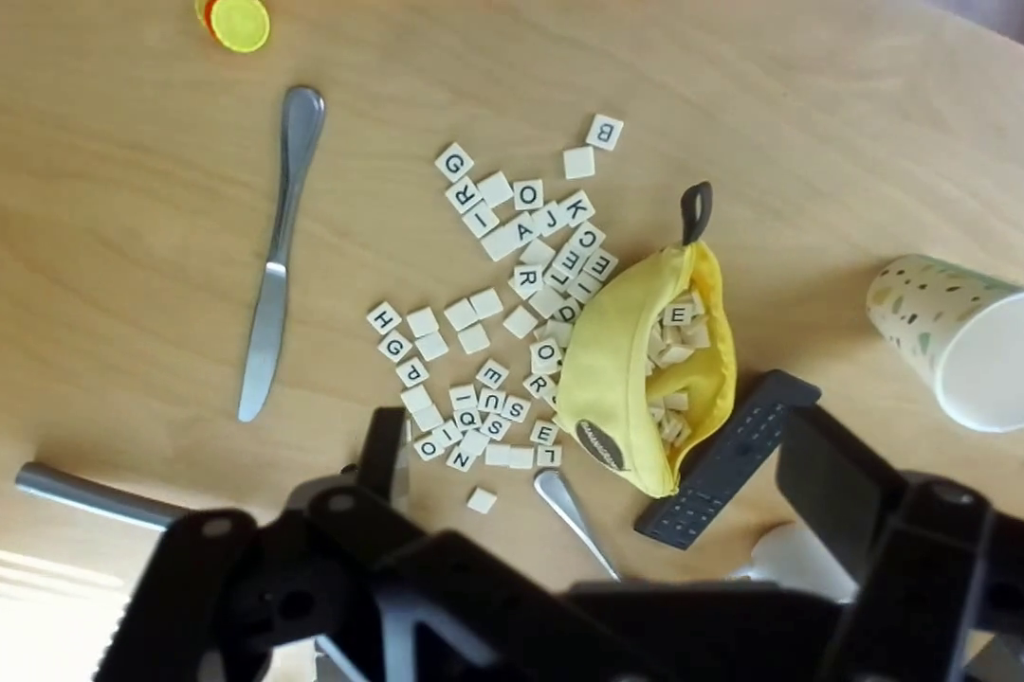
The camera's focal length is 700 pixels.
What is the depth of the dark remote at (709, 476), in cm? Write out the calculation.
Actual size ≈ 17.0 cm
Opposite edges: (654, 540), (797, 377)
Size in pixels = √((797 - 654)² + (540 - 377)²) = 217 px
Distance from the camera = focal length × actual size / size in pixels = 700 × 17.0 / 217 = 54.8 cm
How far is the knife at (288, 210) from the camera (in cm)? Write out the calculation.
Actual size ≈ 23.9 cm
Opposite edges: (259, 412), (307, 86)
Size in pixels = √((307 - 259)² + (412 - 86)²) = 330 px
Distance from the camera = focal length × actual size / size in pixels = 700 × 23.9 / 330 = 50.7 cm
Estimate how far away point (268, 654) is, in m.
0.113
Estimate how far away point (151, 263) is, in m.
0.485
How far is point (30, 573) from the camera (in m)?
0.608
